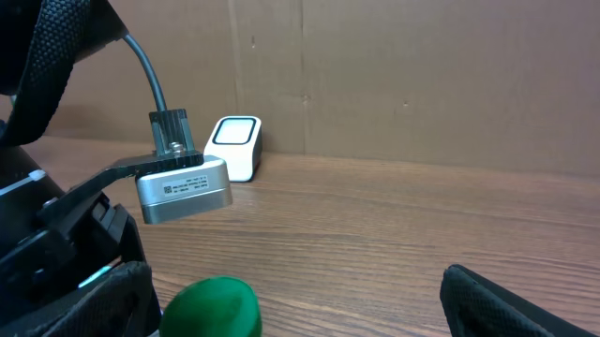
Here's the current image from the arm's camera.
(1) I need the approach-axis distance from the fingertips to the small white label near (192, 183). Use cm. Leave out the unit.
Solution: 5.5
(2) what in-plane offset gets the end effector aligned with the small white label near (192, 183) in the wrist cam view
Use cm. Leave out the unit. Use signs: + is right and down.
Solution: [-5.0, -0.4]
